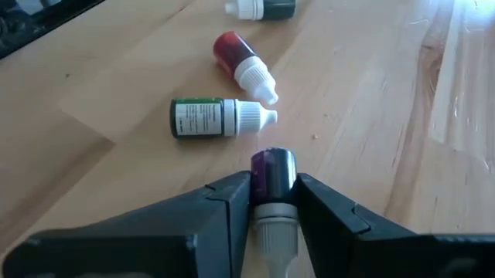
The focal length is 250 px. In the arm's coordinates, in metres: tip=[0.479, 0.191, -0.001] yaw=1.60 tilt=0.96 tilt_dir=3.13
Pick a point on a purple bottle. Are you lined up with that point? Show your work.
Purple bottle: pixel (272, 171)
Going straight down, the gripper lands at: (276, 181)
Offset right in the image ≈ -0.004 m
Offset up in the image ≈ -0.003 m
Image right, in the arm's axes = (cos(yaw), sin(yaw)) = (cos(1.60), sin(1.60)) = (-0.029, 1.000)
Image up, in the arm's axes = (-sin(yaw), cos(yaw)) = (-1.000, -0.029)
Move = offset right × image right + offset up × image up = -0.004 × (-0.029, 1.000) + (-0.003) × (-1.000, -0.029) = (0.003, -0.004) m
Goal = tip + move = (0.479, 0.191) + (0.003, -0.004) = (0.482, 0.187) m
Length of the move = √(0.003² + (-0.004)²) = 0.005 m
Lined up (within 0.02 m)? 0.005 < 0.02, so yes
